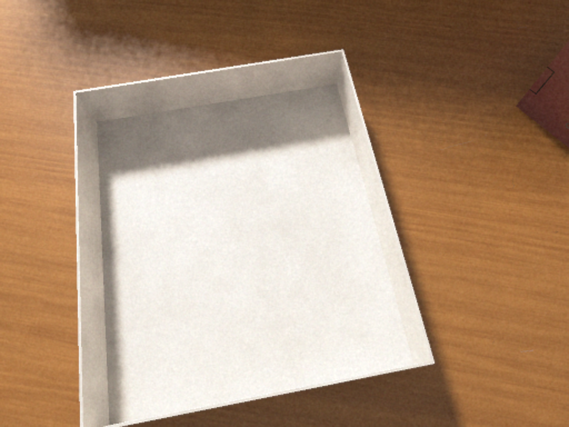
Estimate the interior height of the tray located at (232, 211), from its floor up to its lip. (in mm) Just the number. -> 48
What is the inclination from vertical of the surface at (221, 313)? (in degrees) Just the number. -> 90
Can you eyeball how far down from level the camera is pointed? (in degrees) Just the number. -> 69
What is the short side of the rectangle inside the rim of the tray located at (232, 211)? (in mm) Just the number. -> 244
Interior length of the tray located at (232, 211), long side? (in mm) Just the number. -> 278
